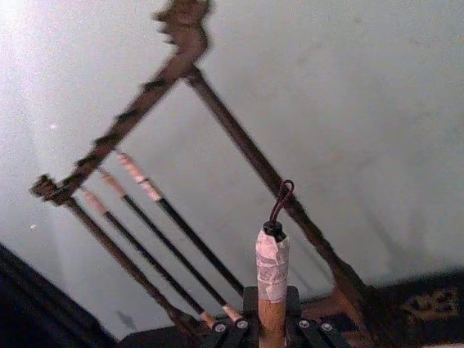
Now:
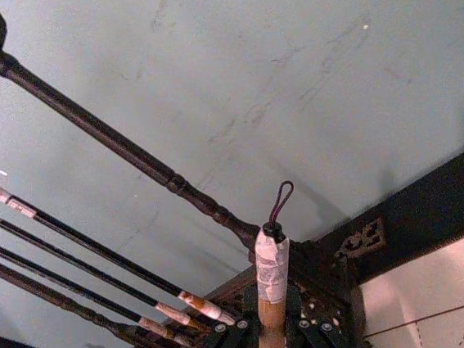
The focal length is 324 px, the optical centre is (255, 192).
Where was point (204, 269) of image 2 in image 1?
[256, 280]
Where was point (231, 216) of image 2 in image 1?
[332, 252]
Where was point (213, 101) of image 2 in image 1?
[328, 136]
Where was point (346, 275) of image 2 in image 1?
[411, 334]
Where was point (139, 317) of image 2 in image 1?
[202, 310]
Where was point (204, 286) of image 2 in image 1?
hidden
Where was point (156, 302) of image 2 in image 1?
[225, 303]
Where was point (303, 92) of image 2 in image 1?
[417, 152]
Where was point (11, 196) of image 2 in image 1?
[145, 179]
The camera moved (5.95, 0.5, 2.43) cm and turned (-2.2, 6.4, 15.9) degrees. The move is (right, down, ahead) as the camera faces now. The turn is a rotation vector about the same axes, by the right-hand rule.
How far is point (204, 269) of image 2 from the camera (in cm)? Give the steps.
Same point in image 1: (256, 280)
Lens distortion: small
Corrected for the turn = (256, 280) rotated by (2.2, -6.4, -15.9) degrees = (243, 268)
Parallax in x = 243 - 204 = 39 px
Pixels from centre = 243 - 255 = -12 px
Depth = (focal length · move right - pixels from centre · move ahead) / parallax = (324 · 5.95 - (-12) · 2.43) / 39 = (1927.8 - (-29.16)) / 39 = 1956.96 / 39 = 50.2 cm
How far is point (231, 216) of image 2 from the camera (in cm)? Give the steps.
Same point in image 1: (332, 252)
Lens distortion: small
Corrected for the turn = (332, 252) rotated by (2.2, -6.4, -15.9) degrees = (306, 220)
Parallax in x = 306 - 231 = 75 px
Pixels from centre = 306 - 255 = 51 px
Depth = (focal length · move right - pixels from centre · move ahead) / parallax = (324 · 5.95 - 51 · 2.43) / 75 = (1927.8 - 123.93) / 75 = 1803.87 / 75 = 24.1 cm
